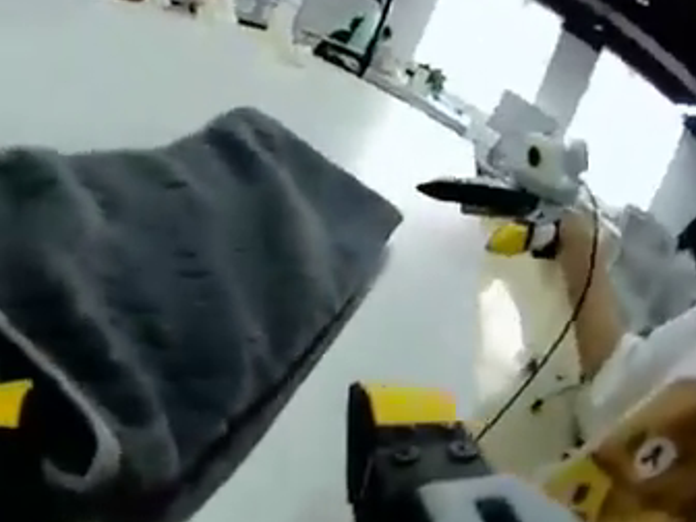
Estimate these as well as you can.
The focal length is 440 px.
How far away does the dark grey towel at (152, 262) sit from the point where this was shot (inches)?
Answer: The dark grey towel at (152, 262) sits about 7.4 in away.
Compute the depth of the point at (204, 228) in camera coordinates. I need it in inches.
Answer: Roughly 9.1 in from the viewpoint.
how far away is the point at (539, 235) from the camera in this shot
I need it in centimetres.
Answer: Approximately 42.0 cm.
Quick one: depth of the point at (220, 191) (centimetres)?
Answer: It's about 27.3 cm away.
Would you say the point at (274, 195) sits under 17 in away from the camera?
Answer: Yes
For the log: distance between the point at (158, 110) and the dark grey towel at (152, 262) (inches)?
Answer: Looks like 11.9 in.
